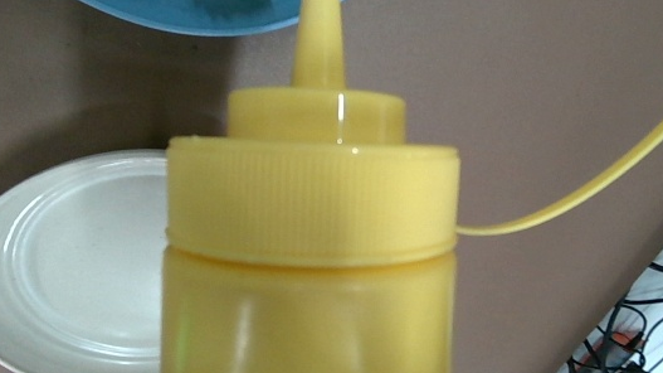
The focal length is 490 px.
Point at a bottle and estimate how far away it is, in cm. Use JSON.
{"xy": [310, 253], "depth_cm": 7.6}
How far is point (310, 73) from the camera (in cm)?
9.4
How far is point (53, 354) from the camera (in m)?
0.307
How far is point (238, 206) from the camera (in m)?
0.077
